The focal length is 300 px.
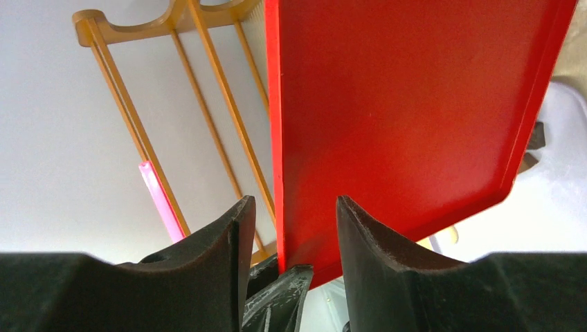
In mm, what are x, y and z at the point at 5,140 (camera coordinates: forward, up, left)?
(480, 49, 474)

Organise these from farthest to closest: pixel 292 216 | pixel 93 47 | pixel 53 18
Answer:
pixel 53 18 > pixel 93 47 > pixel 292 216

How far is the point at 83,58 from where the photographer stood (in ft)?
1.756

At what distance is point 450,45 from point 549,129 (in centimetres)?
19.4

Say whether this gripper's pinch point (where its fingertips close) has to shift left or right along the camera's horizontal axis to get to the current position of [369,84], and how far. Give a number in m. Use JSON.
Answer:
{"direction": "right", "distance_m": 0.039}

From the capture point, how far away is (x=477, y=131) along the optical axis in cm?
22.6

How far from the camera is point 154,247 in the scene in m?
0.602

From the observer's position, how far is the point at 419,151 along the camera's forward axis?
205 millimetres

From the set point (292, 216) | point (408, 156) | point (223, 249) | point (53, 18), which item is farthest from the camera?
point (53, 18)

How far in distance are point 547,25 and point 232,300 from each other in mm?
270

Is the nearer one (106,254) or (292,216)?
(292,216)

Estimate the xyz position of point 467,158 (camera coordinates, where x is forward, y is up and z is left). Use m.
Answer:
(0.234, 0.010, -0.132)

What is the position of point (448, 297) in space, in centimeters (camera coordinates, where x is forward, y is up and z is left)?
(4.6, -1.9, -2.3)

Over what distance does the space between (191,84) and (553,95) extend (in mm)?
557

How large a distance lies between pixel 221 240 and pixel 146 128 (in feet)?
1.912

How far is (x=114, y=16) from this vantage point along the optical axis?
0.566 m

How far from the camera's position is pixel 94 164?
54.5 centimetres

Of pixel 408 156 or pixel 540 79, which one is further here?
pixel 540 79

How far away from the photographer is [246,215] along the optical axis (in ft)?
0.399

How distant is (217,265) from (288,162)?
0.082 metres

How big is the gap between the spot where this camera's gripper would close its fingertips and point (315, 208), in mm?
39

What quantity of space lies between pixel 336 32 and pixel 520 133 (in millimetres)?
207

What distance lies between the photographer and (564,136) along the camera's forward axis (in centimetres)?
28.4

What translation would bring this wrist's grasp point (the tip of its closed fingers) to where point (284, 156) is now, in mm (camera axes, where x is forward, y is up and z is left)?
(1, 22, 6)

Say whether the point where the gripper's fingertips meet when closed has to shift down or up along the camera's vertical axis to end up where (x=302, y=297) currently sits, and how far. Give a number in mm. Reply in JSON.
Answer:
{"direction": "down", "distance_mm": 68}

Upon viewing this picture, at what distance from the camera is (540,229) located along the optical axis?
334mm

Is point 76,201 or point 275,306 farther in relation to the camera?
point 76,201
